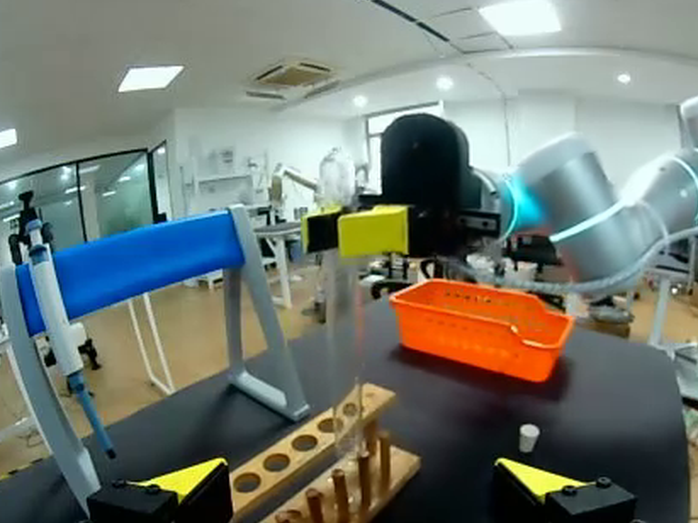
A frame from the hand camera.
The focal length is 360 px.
The picture puts point <562, 111> at a depth of 4.13 meters.
The picture puts point <546, 56> at a depth of 2.99 meters.
The picture puts point <517, 381> at a depth of 0.47 meters.
The picture puts point <158, 257> at a depth of 0.34 meters.
The picture puts point <206, 111> at a depth of 4.54 meters.
The picture puts point <326, 513> at a depth of 0.26 meters.
Along the camera's viewing axis, point <296, 311> is 3.25 meters out.
Point <326, 513> and point <206, 111> sit about 5.30 meters from each other.
